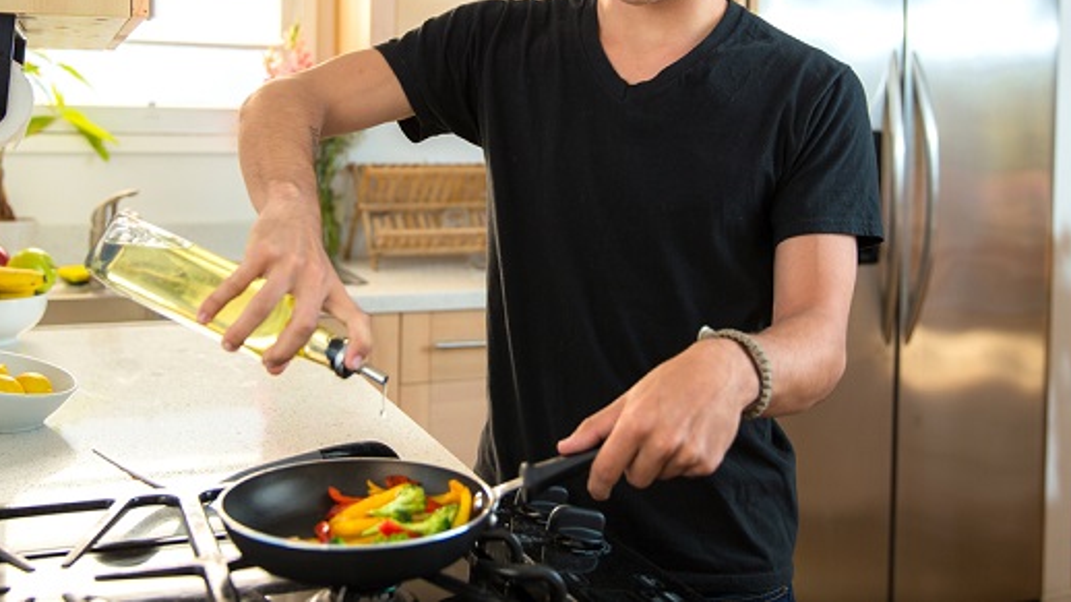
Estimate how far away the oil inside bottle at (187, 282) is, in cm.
134.2
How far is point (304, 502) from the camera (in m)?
0.95
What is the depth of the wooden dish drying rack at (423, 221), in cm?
334.4
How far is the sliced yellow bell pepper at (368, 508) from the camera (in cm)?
99.7
